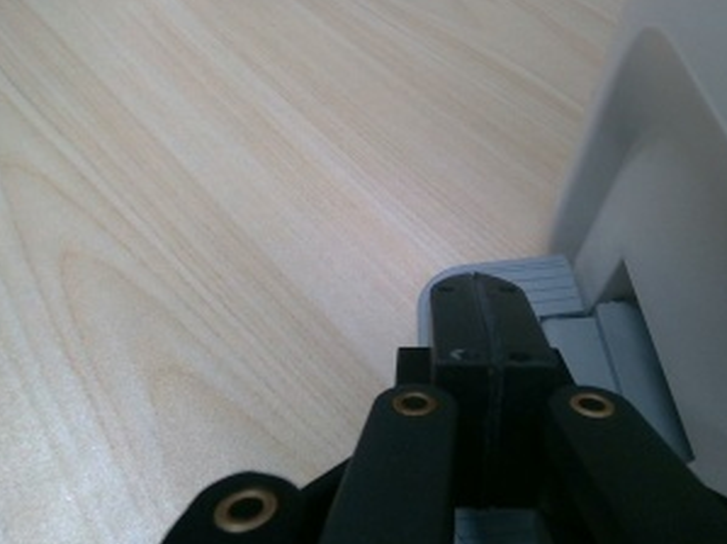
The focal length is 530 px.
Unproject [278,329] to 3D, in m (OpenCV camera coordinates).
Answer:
(-0.020, 0.014, 0.129)

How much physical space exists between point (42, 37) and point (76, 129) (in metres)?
0.053

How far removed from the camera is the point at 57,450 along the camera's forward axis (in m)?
0.112

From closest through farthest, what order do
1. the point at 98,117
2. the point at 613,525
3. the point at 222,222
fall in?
1. the point at 613,525
2. the point at 222,222
3. the point at 98,117

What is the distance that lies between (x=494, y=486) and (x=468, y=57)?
0.169 metres

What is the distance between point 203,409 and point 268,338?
2.1 cm

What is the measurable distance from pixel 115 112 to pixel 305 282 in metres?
0.088

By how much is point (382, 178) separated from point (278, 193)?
3.1 cm

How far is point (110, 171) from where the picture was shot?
0.517 ft

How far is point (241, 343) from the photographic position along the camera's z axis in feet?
0.414

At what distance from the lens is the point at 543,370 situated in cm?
7.0

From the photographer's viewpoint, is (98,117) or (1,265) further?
(98,117)

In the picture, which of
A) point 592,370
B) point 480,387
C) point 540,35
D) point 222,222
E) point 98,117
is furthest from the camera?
point 540,35

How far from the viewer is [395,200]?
0.154m

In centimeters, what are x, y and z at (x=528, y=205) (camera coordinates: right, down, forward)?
(5.0, -2.0, 15.5)

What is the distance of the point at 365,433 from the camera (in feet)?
0.209

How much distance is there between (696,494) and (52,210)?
0.157 meters

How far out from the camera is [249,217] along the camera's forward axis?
0.489ft

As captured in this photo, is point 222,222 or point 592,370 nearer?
point 592,370

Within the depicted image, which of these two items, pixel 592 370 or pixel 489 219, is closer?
pixel 592 370

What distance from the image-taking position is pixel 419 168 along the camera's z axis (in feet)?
0.532

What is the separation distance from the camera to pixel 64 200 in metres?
0.150

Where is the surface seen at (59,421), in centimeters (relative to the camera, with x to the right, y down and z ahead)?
(-6.3, 3.1, 11.5)
